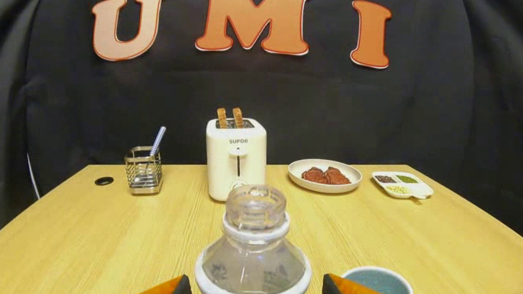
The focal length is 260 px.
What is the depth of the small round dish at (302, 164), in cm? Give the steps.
Physical size ≈ 18.6 cm
Edges: (288, 171), (360, 181)
Apparent size = √((360 - 288)² + (181 - 171)²) = 73 px
Distance from the camera = focal length × physical size / apparent size = 260 × 18.6 / 73 = 66.2 cm
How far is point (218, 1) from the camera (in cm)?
57.4
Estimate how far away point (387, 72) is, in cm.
70.8
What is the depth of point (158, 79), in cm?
65.9
